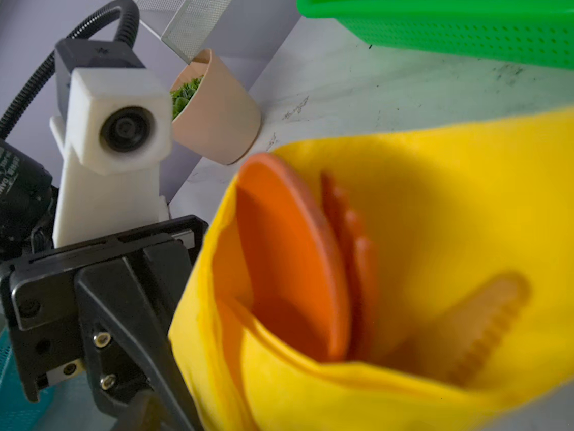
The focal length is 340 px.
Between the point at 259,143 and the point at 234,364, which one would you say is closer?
the point at 234,364

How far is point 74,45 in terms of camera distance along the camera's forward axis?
0.12 meters

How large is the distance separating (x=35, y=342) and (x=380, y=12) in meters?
0.32

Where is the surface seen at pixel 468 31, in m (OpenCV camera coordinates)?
(0.133, -0.129, 0.280)

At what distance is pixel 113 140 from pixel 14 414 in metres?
0.71

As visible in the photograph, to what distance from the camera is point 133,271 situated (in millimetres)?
144

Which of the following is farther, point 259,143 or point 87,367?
point 259,143

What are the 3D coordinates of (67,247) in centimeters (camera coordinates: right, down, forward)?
(-10.2, 1.4, 14.5)

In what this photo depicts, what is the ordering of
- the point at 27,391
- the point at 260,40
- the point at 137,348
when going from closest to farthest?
the point at 137,348 → the point at 27,391 → the point at 260,40

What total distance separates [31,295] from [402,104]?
350 millimetres

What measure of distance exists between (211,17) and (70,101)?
16.61 inches

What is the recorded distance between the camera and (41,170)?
0.625 ft

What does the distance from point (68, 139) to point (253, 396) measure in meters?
0.11

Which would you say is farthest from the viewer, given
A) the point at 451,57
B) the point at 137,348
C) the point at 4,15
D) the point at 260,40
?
the point at 260,40

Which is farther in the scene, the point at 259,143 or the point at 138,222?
the point at 259,143

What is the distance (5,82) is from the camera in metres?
0.48

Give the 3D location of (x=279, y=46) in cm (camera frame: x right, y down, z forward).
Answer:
(-1.7, -28.4, 61.7)

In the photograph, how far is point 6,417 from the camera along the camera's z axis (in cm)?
54.6

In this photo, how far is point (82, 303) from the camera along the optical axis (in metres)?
0.13

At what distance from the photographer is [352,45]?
470mm

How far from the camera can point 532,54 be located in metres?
0.27

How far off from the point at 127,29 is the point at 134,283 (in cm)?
12.1

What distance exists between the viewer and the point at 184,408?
0.341 feet
